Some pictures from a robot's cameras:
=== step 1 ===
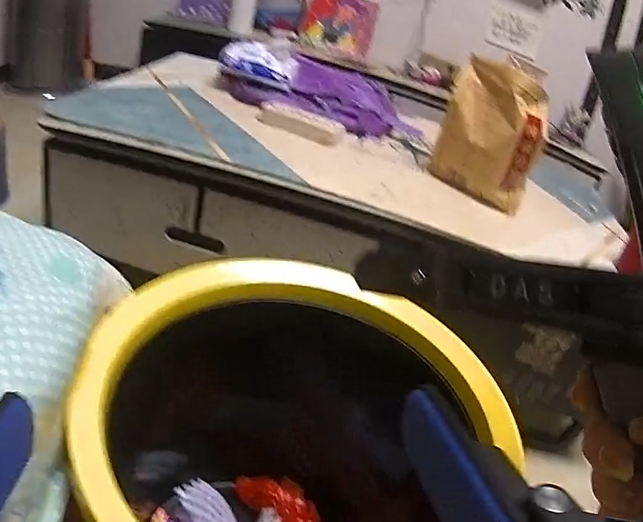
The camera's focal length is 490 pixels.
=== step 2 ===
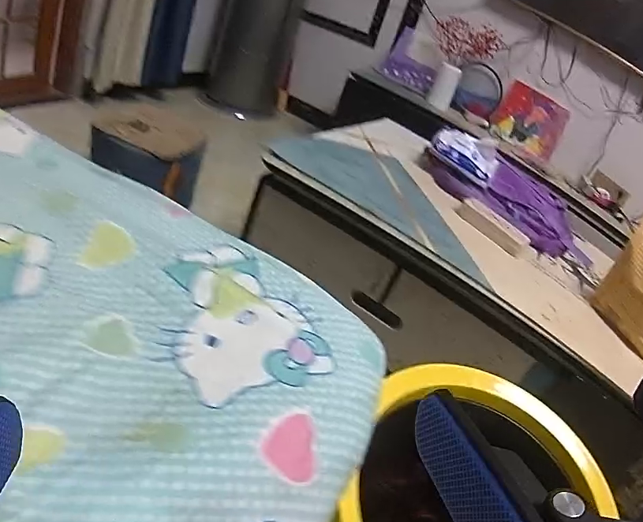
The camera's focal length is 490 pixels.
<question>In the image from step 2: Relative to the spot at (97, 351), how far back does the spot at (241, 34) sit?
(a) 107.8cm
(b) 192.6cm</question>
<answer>(b)</answer>
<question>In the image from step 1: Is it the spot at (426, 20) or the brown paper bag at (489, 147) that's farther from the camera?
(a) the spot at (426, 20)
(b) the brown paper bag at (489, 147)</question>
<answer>(a)</answer>
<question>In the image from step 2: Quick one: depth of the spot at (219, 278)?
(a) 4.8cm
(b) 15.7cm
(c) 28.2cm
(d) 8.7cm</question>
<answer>(c)</answer>
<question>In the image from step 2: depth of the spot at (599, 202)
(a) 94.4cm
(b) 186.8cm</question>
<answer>(b)</answer>
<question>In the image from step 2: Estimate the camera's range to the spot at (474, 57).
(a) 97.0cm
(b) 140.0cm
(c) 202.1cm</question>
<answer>(c)</answer>
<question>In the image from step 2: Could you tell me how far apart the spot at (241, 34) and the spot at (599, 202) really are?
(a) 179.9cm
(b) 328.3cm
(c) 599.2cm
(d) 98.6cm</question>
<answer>(a)</answer>
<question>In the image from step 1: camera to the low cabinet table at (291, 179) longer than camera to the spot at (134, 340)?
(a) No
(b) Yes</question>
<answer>(b)</answer>
